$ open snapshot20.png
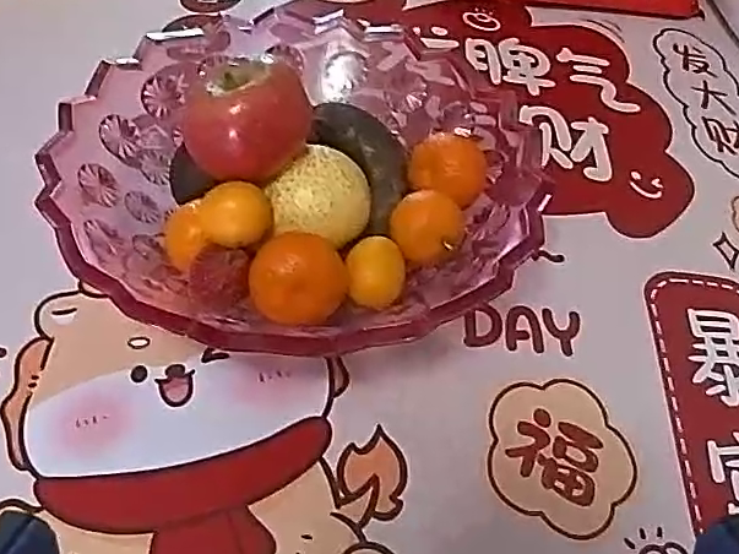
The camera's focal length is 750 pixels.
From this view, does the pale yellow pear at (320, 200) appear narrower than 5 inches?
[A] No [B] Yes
B
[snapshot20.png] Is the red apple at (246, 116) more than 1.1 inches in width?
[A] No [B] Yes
B
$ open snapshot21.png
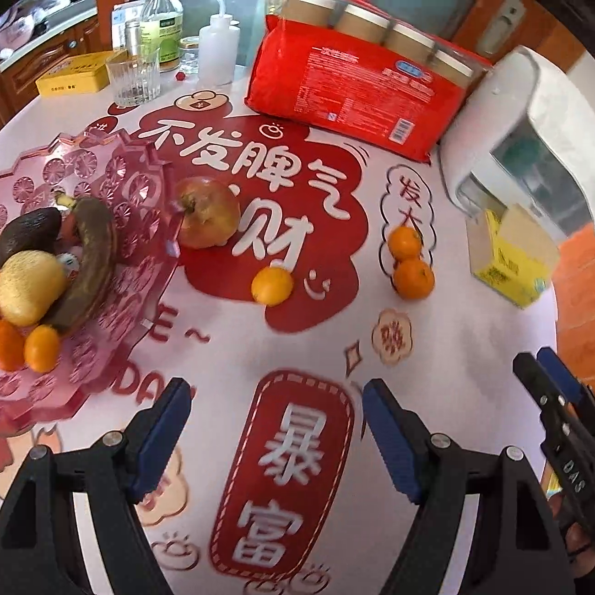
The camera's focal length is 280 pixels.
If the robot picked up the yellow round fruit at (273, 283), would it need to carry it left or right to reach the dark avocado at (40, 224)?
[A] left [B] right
A
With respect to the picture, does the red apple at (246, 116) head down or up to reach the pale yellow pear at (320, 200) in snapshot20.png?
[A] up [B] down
B
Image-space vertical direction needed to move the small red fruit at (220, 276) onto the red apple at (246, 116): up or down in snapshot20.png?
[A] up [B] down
A
